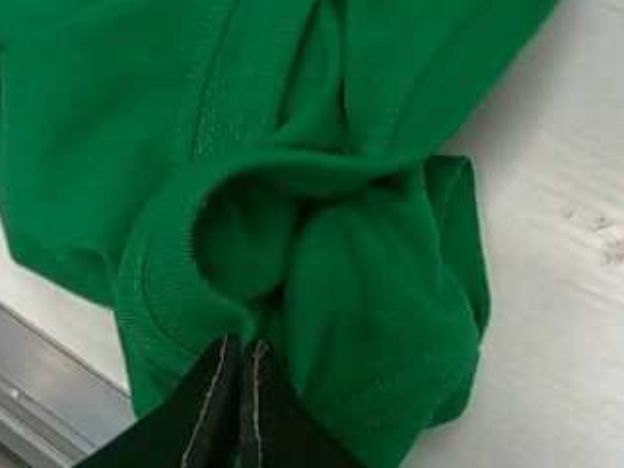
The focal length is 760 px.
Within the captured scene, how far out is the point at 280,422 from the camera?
0.100 m

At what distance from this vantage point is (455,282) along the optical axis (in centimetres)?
17.4

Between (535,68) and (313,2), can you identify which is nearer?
(313,2)

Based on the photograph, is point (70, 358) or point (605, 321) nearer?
point (605, 321)

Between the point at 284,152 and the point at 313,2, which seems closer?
the point at 284,152

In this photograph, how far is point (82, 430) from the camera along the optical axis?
227mm

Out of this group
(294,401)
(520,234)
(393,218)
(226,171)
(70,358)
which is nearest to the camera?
(294,401)

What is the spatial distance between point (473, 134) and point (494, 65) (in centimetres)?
3.6

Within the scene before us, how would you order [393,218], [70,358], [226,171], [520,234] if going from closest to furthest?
1. [226,171]
2. [393,218]
3. [520,234]
4. [70,358]

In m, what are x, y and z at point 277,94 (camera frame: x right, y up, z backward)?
(-0.008, 0.031, -0.171)

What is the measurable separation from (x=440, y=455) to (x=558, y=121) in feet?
0.298

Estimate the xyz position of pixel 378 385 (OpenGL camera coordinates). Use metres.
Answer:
(0.014, -0.033, -0.166)

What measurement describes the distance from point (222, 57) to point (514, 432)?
11.5 cm

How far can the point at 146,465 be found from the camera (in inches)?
3.30

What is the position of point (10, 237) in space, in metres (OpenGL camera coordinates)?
(-0.069, -0.001, -0.172)

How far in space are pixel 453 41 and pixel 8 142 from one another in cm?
10.1

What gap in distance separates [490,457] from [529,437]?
0.011 meters

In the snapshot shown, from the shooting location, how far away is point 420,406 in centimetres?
16.6

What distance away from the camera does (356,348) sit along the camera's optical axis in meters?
0.166

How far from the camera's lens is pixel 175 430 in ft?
0.315

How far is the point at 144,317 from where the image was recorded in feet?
0.480

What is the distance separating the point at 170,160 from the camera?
0.170m
